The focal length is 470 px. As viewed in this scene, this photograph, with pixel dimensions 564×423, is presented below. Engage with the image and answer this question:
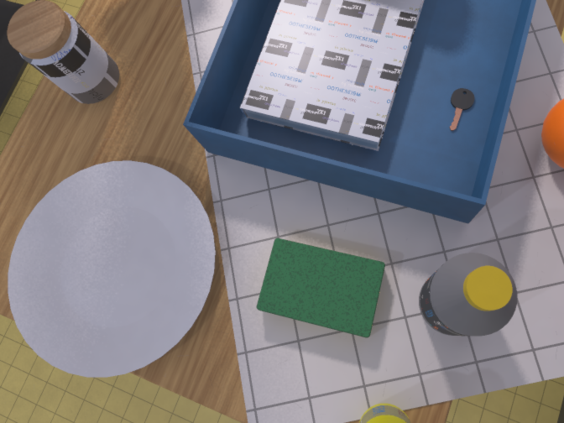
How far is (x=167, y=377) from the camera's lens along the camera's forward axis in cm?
49.7

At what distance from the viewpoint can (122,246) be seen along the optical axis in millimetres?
539

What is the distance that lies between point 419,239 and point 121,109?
386 mm

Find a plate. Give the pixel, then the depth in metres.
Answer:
(111, 268), 0.534 metres

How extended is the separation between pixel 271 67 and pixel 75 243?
29.6cm

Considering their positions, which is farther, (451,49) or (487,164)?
(451,49)

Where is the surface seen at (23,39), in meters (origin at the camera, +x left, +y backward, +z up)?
(0.261, -0.498, 0.175)

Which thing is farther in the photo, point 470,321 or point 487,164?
point 487,164

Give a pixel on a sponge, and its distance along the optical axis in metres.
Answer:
[321, 287], 0.461 metres

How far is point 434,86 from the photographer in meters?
0.52

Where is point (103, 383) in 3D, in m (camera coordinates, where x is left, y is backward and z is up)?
(0.437, -1.198, -0.423)

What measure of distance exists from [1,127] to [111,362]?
122.0 cm

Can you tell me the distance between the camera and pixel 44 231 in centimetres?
55.0

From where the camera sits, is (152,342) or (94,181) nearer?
(152,342)

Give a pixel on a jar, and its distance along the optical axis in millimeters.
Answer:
(63, 51), 507 millimeters

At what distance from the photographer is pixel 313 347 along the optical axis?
476mm

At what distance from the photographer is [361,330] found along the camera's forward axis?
444mm

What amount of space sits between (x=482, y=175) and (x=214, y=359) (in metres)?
0.33

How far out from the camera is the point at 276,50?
53.3 cm

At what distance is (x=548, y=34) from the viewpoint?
51.2 centimetres
